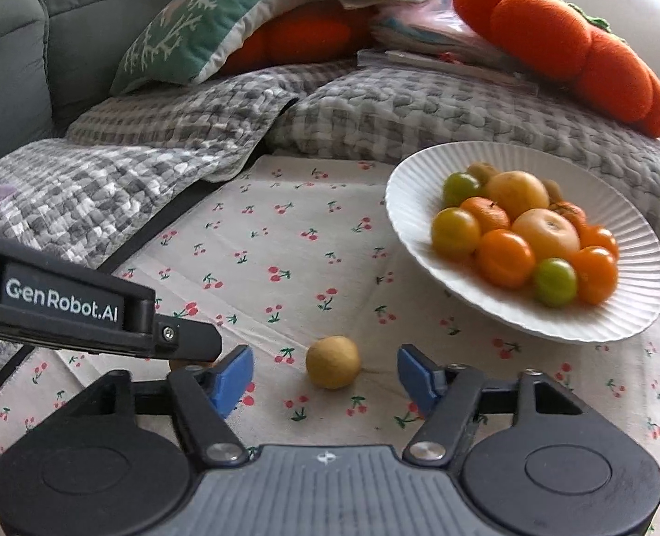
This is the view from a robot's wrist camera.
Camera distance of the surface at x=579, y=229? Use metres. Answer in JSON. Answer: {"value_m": 0.190}
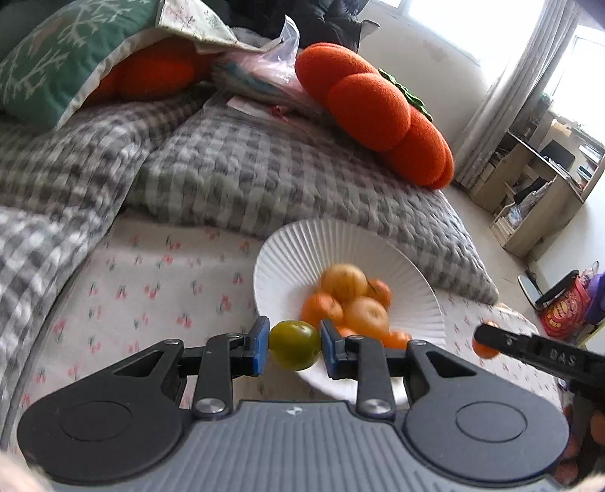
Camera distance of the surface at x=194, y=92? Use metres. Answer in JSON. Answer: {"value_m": 0.471}
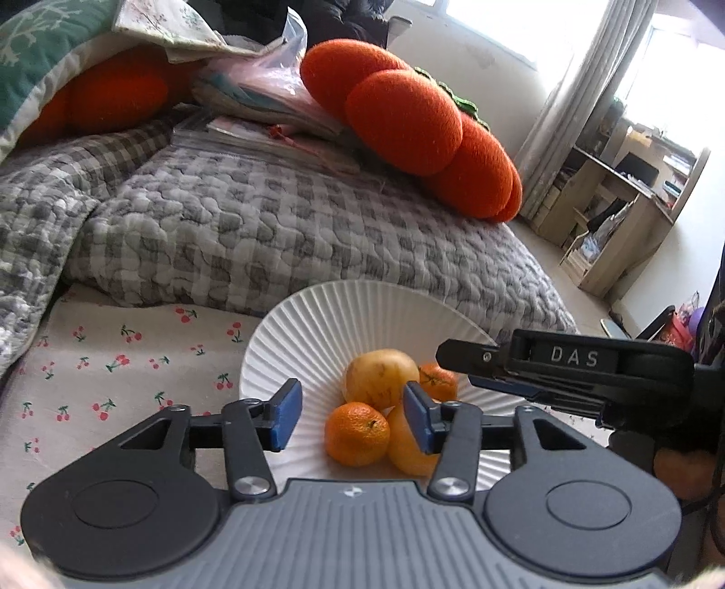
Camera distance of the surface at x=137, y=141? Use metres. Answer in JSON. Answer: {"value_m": 0.317}
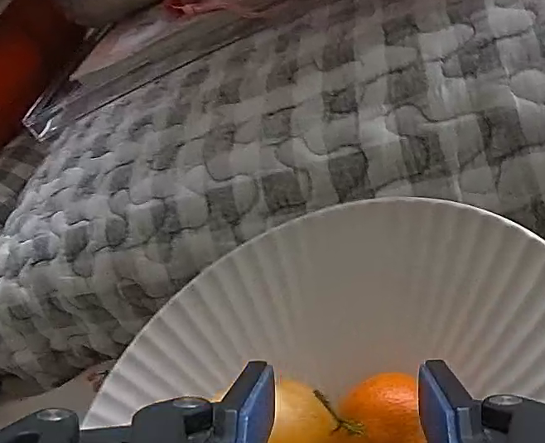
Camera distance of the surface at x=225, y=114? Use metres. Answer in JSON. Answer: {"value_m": 0.289}
